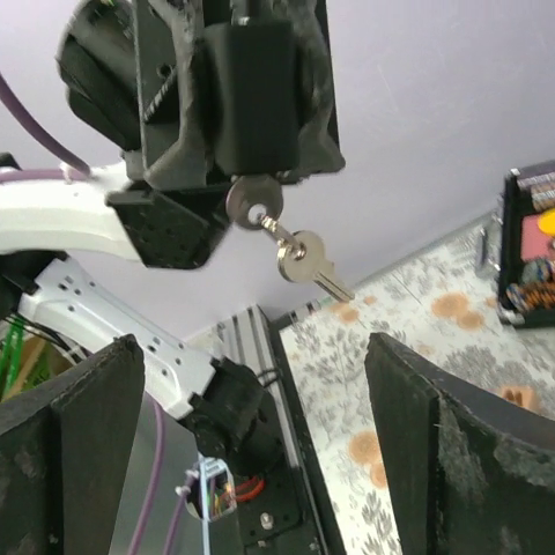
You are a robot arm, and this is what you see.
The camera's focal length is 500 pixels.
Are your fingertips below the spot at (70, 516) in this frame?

no

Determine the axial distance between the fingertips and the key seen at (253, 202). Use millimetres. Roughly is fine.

about 15 millimeters

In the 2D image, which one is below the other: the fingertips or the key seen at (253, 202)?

the fingertips

